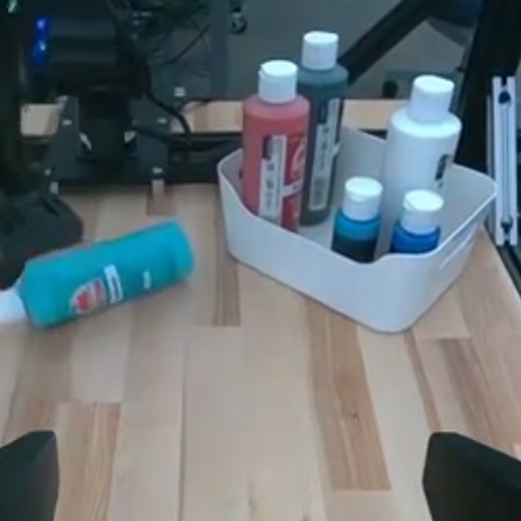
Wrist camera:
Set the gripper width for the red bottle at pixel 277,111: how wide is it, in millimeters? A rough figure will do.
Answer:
48 mm
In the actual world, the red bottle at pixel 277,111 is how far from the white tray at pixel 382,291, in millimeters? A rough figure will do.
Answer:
155 mm
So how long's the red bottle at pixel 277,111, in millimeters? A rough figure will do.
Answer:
120 mm
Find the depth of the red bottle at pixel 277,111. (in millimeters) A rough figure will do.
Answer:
497 mm
